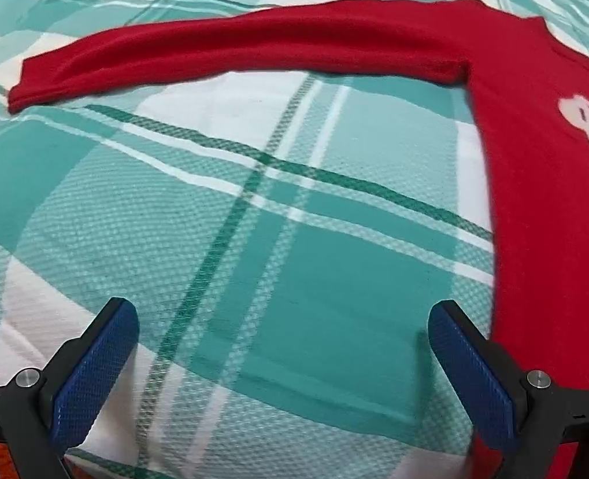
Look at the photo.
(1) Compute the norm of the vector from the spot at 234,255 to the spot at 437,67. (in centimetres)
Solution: About 18.4 cm, straight-line.
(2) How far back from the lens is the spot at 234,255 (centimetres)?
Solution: The camera is 12.6 cm from the spot at 234,255.
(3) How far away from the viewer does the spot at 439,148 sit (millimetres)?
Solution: Roughly 166 mm.
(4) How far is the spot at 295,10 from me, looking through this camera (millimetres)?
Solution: Looks like 223 mm.
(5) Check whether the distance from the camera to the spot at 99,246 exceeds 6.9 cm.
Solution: yep
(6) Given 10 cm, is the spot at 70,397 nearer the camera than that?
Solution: yep
